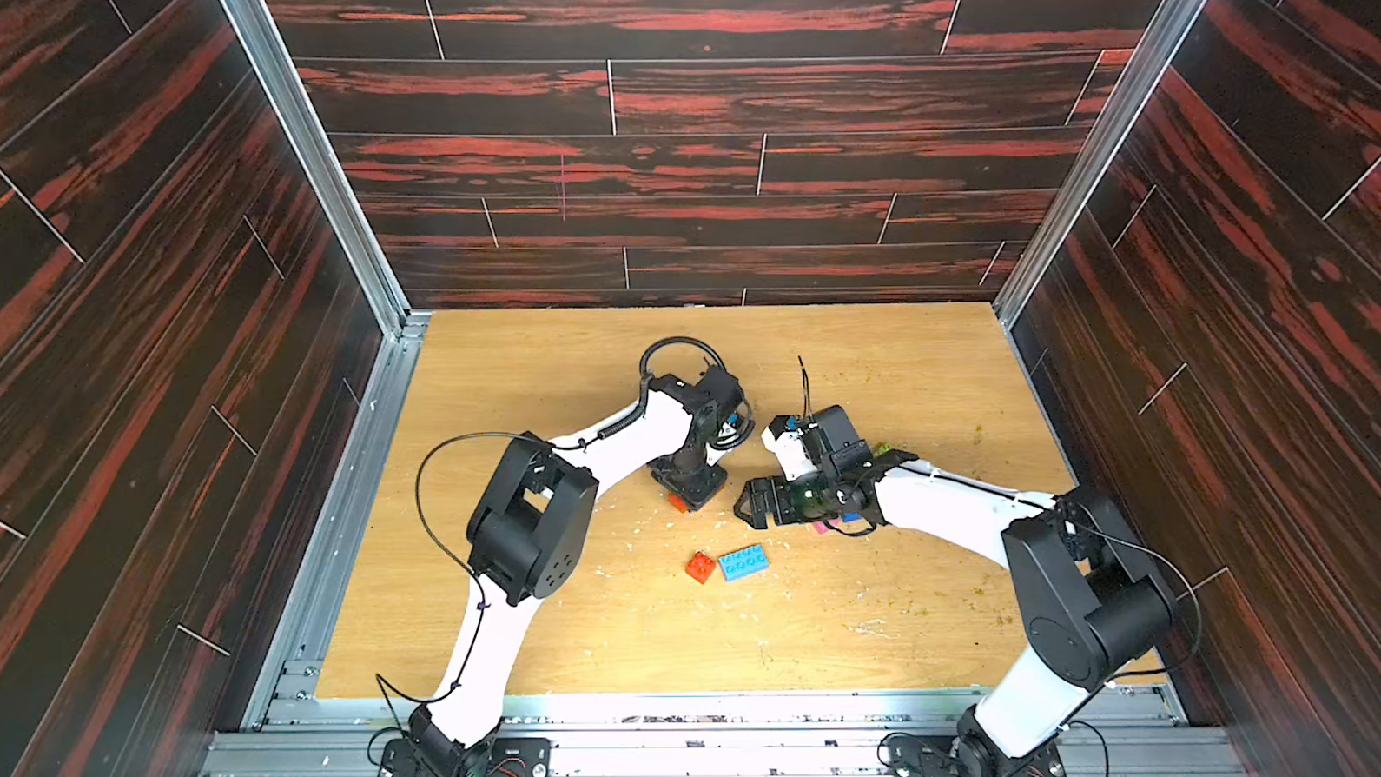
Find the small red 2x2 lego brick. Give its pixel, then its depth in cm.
(699, 566), 90.1 cm
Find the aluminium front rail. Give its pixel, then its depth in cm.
(628, 754), 77.0 cm
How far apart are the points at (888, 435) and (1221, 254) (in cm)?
48.2
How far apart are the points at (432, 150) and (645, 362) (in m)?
0.48
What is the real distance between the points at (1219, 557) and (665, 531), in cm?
69.8
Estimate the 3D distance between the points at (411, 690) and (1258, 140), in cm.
113.2
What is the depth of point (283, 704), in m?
0.82
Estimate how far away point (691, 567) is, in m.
0.90
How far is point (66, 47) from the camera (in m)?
0.59
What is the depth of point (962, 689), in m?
0.82
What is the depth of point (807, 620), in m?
0.87
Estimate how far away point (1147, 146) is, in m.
0.89
